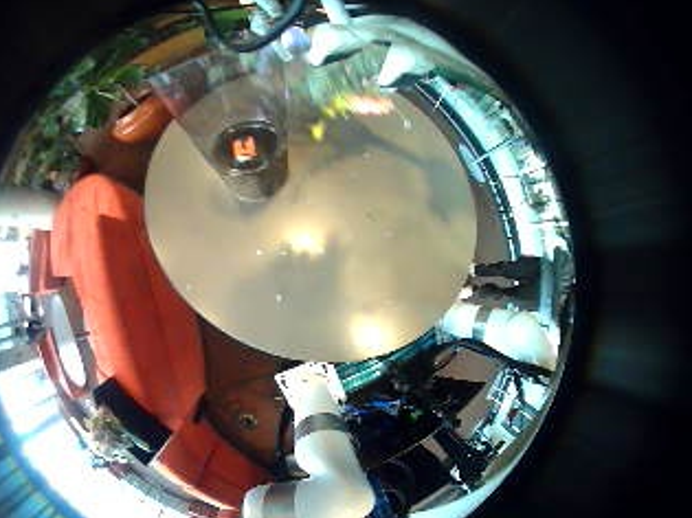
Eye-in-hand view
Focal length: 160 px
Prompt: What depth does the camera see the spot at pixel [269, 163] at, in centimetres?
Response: 19.1 cm

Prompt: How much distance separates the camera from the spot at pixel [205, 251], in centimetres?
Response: 21.7 cm

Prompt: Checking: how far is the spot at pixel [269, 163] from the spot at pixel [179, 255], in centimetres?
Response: 23.5 cm

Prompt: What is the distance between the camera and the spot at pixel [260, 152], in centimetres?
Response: 18.2 cm

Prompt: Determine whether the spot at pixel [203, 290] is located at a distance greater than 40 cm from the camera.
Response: no

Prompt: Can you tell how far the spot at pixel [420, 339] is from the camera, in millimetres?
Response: 442 mm

